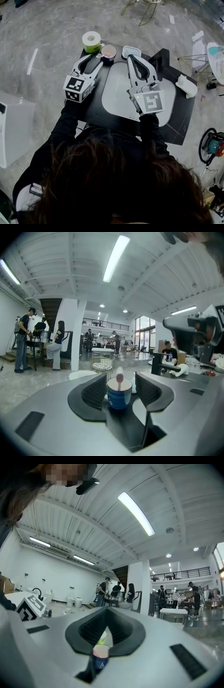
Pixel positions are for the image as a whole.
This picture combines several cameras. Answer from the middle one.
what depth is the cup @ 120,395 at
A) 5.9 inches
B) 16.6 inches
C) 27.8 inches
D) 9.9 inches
A

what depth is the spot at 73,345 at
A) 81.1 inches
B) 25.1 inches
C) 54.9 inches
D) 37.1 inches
A

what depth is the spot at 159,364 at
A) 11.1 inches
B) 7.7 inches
A

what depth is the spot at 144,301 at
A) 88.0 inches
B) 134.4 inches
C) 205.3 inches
A

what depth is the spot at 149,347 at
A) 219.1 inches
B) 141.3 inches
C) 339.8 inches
A

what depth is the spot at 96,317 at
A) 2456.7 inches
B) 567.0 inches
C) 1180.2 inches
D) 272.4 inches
D

